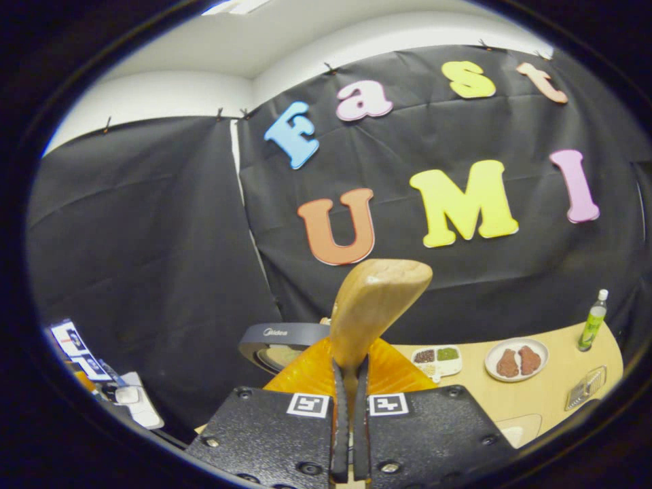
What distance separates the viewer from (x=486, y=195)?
595 millimetres

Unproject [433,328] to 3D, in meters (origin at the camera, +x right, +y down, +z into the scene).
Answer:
(0.425, 0.383, 0.738)

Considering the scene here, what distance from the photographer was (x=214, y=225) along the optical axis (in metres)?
0.918

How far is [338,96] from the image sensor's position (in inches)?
29.87

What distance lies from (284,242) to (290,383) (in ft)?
2.879

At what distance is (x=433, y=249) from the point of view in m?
0.716

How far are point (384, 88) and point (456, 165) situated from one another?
0.499m

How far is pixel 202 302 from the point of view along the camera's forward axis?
3.209 ft

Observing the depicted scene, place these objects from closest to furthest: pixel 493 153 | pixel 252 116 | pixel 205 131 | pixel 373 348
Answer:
pixel 373 348 → pixel 493 153 → pixel 205 131 → pixel 252 116

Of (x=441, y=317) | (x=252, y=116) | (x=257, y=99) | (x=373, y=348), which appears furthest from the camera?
(x=257, y=99)

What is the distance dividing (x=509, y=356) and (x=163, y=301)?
1.446 metres

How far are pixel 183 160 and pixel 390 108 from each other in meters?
1.035

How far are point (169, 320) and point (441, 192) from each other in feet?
4.528

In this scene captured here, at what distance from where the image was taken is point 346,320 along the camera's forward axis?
3.49 inches

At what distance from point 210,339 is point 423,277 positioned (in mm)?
1270

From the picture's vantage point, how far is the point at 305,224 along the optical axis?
897 mm

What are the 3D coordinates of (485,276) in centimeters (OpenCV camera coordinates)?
(57.4, 12.8, 62.6)

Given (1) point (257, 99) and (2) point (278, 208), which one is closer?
(2) point (278, 208)

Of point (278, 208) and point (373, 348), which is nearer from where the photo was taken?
point (373, 348)

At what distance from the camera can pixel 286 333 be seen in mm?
269

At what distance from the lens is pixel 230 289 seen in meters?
0.948

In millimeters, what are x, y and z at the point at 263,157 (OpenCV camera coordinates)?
(-306, -472, 942)

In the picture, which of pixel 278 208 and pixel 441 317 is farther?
pixel 278 208
